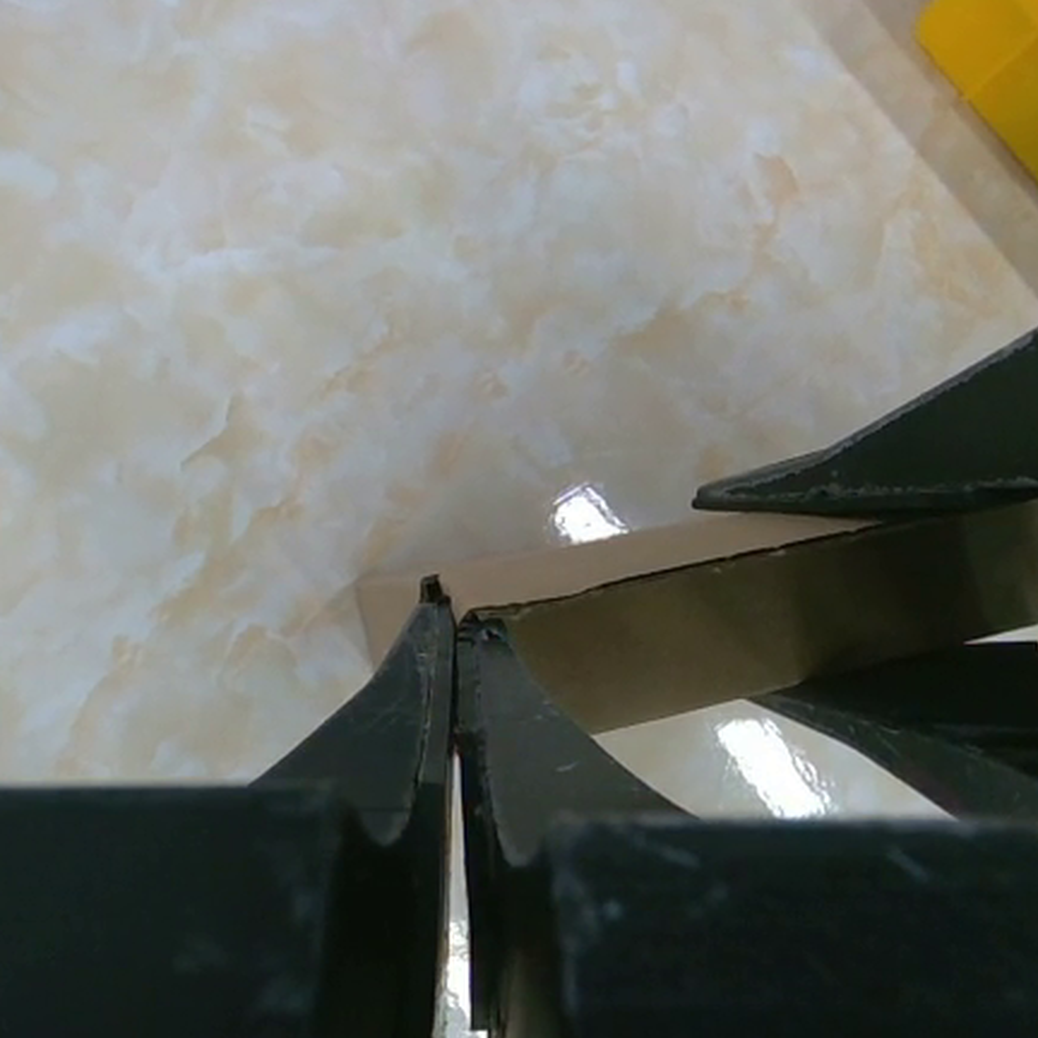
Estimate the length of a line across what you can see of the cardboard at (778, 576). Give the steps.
Physical span ≈ 2.9 cm
Edges: (767, 518), (798, 681)
Span in the image = √((798 - 767)² + (681 - 518)²) = 166 px
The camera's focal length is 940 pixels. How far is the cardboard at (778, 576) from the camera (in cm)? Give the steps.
Depth = focal length × physical span / span in the image = 940 × 2.9 / 166 = 16.4 cm
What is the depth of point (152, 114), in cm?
30.4
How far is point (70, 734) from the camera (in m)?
0.263
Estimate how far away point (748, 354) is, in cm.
32.0
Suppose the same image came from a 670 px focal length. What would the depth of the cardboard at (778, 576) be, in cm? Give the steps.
Depth = focal length × physical span / span in the image = 670 × 2.9 / 166 = 11.7 cm
